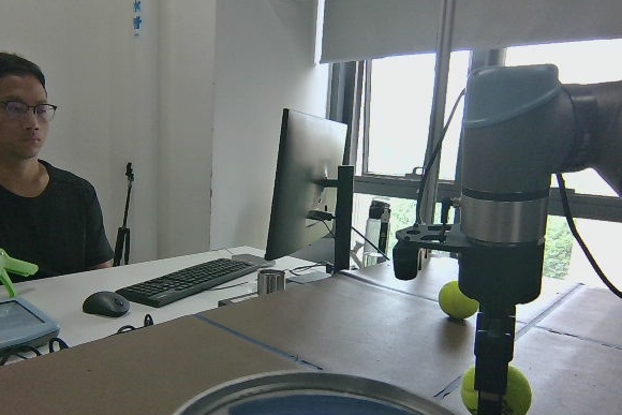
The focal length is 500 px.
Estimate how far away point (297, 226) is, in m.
1.152
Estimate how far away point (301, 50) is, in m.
2.706
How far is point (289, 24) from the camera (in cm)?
259.3
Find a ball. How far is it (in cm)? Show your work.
Position in the image: (456, 305)
Edges: (441, 287), (470, 316)
Size in pixels = √((470 - 441)² + (316 - 287)²) = 41 px
True size ≈ 6.5 cm
Distance from the camera = focal length · true size / size in pixels = 500 · 6.5 / 41 = 79.3 cm
